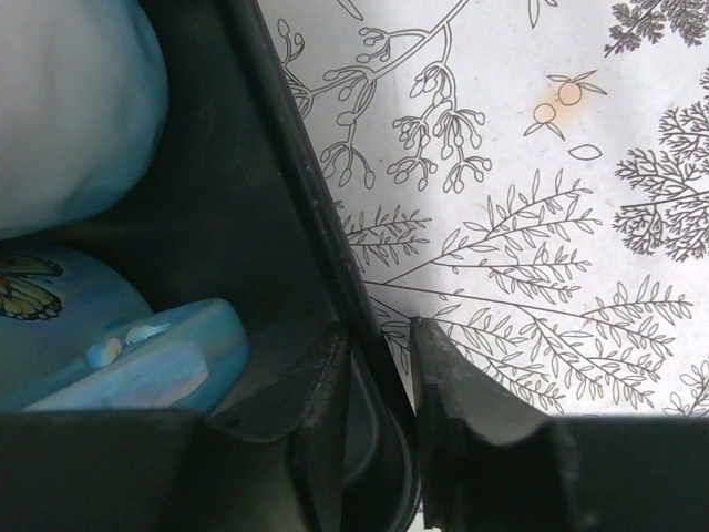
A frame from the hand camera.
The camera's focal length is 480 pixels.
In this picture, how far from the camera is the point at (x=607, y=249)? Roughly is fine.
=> about 138 mm
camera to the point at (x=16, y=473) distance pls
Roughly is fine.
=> about 31 mm
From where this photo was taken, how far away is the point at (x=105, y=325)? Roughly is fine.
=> about 140 mm
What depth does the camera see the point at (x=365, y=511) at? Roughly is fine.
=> about 159 mm
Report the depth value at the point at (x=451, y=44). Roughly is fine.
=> about 137 mm
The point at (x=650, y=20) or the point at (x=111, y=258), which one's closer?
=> the point at (x=650, y=20)
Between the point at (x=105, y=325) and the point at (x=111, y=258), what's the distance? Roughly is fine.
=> about 30 mm
